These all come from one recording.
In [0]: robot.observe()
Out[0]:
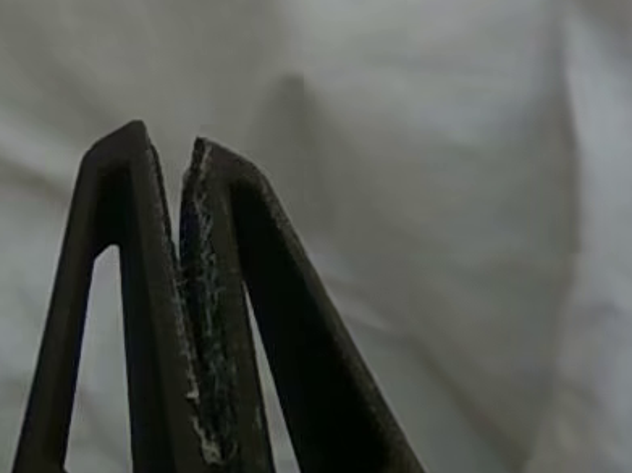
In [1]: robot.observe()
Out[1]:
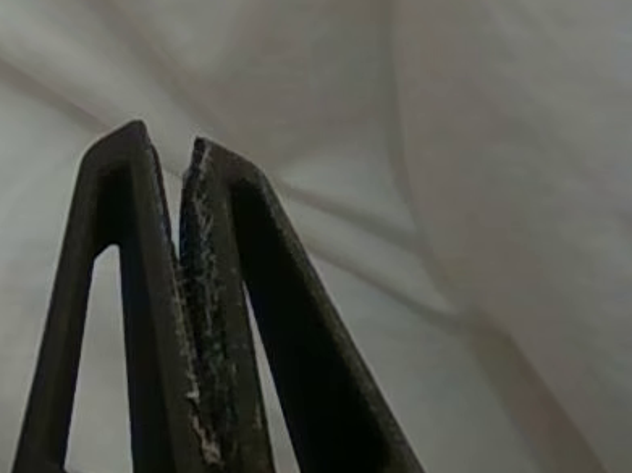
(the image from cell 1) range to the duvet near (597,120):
0.208 metres
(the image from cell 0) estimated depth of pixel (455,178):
0.352 metres
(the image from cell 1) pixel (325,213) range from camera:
0.271 metres
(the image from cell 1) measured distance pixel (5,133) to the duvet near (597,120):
0.150 metres
